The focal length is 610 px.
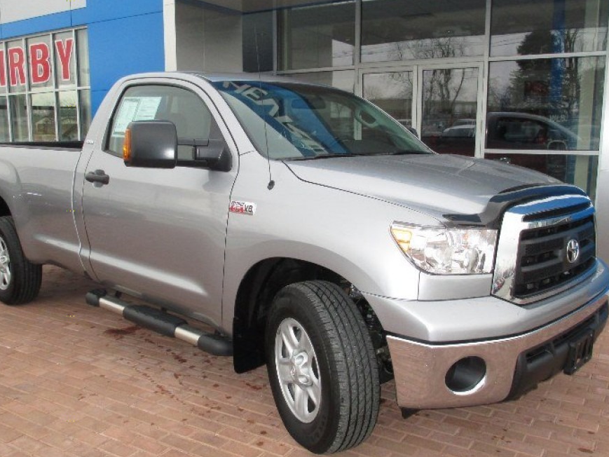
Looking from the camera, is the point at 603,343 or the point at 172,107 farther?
the point at 603,343

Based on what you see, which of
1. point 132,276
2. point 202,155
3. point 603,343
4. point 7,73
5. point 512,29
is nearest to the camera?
point 202,155

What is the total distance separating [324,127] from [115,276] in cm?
183

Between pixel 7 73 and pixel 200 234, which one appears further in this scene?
pixel 7 73

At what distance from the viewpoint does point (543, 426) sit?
3.61 metres

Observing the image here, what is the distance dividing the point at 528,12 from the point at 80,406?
770 cm

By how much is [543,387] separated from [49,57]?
40.7ft

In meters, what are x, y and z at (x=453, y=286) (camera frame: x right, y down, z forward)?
(0.65, 0.25, 2.71)

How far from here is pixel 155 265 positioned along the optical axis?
3973 millimetres

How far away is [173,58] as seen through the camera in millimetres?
9995

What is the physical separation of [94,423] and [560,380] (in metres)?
3.08

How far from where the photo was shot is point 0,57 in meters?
14.3

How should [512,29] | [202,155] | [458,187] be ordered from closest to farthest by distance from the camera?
[458,187], [202,155], [512,29]

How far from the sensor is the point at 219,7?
1043 cm

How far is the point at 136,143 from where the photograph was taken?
333cm

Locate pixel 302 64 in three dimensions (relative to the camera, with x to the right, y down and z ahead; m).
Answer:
(-0.04, -2.92, 10.93)

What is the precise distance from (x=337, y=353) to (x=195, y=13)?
8.75 metres

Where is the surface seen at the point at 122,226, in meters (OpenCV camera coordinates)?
(-1.24, -0.02, 4.15)

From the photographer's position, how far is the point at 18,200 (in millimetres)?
5278

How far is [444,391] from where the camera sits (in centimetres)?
272

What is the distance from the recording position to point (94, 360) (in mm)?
4537

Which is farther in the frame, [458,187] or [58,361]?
[58,361]

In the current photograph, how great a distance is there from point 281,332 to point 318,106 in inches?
64.3
